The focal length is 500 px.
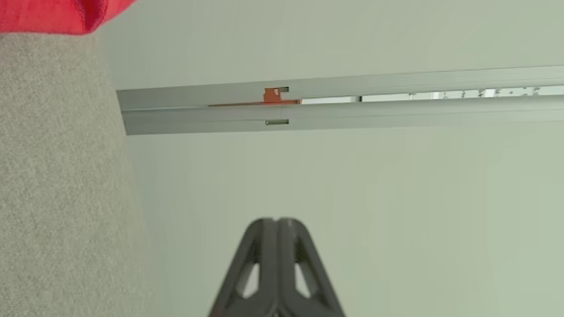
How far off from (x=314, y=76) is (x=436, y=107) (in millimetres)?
188

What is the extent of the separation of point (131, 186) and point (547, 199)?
2.255ft

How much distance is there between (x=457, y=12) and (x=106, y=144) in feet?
1.711

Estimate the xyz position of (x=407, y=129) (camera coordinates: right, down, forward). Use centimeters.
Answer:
(18.9, -4.3, 76.3)

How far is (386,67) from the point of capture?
0.724m

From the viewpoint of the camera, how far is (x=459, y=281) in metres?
0.884

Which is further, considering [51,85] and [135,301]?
[135,301]

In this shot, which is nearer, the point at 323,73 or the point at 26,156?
the point at 26,156

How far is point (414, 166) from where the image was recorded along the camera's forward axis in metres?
0.790

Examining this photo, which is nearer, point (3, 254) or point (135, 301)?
point (3, 254)

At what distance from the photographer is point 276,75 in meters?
0.729

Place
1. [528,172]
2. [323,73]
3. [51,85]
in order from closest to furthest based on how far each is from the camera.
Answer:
[51,85] < [323,73] < [528,172]

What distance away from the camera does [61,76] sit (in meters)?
0.307

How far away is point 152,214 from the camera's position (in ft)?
2.690

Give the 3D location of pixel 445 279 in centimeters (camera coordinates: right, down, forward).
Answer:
(29.2, 21.6, 88.2)

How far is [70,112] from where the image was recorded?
1.035 feet

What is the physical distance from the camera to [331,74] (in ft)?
2.388

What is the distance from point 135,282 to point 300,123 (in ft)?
1.348

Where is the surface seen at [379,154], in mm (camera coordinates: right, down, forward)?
(150, -5, 780)

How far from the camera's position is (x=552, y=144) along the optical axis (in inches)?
30.68

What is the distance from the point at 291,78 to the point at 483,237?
0.431m

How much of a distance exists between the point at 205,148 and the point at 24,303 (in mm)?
539

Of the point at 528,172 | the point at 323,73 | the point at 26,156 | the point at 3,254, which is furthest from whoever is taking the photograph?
the point at 528,172
